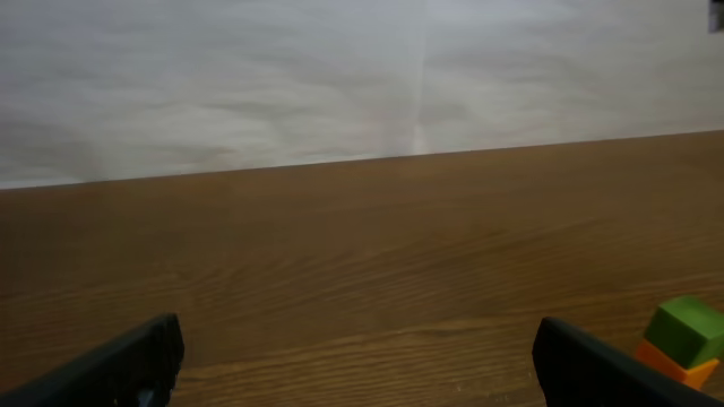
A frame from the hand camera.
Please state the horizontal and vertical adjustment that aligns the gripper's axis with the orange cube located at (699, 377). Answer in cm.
20.3 centimetres to the right, 11.7 centimetres down
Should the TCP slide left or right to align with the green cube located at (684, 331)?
right
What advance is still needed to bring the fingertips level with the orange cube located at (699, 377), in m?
0.093 metres
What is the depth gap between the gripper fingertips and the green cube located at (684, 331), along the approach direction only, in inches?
3.9 inches
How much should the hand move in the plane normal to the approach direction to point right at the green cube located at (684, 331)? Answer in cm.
18.8 centimetres to the right, 8.7 centimetres down
